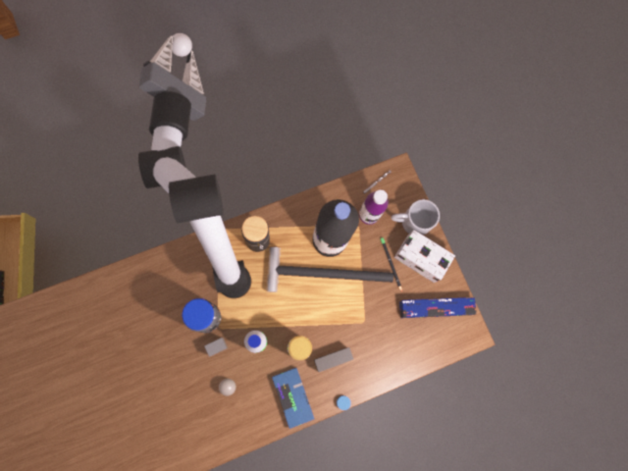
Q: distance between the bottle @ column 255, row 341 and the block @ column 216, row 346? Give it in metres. 0.12m.
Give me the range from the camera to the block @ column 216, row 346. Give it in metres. 1.28m.
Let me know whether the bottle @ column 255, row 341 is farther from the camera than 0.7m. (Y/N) Y.
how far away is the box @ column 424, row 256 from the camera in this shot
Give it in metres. 1.32m.
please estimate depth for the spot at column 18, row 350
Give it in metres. 1.29m.
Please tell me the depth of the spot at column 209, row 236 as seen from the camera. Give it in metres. 0.92m.
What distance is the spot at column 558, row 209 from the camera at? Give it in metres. 2.28m.
